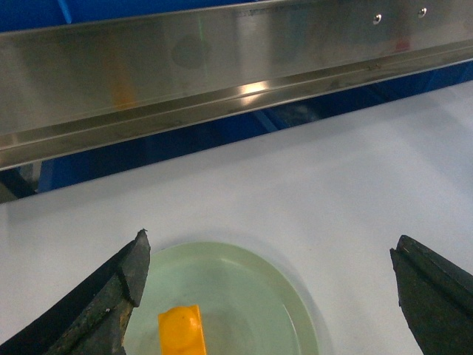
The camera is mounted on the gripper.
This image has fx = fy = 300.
Operator: What's the lateral misalignment of the orange-yellow block relative to the jaws in millimetres? Format: JSON Count left as positive.
Robot: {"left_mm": 48}
Operator: Project the fingertip-to-pale green round plate vector onto the approach axis: how long is it in millimetres? Format: JSON
Robot: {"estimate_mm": 87}
Operator: How far past the fingertips, in the pointing direction, is the orange-yellow block in millimetres? Format: JSON
Robot: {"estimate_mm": 42}
Operator: Tool frame: the pale green round plate's up/down offset from the tool axis in millimetres? Format: JSON Count down as positive.
Robot: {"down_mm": 156}
